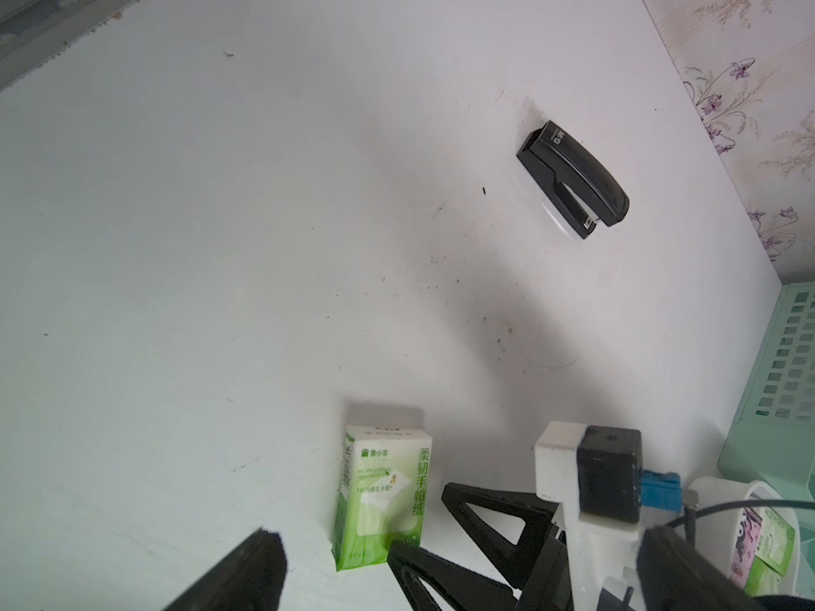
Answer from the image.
If the camera rolled a full turn around its lens axis, which side of the image would the black stapler be on, right or left? Answer in JSON.

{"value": "right"}

Is the strip of image to the left of the black stapler narrower than the strip to its right? Answer in JSON.

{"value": "no"}

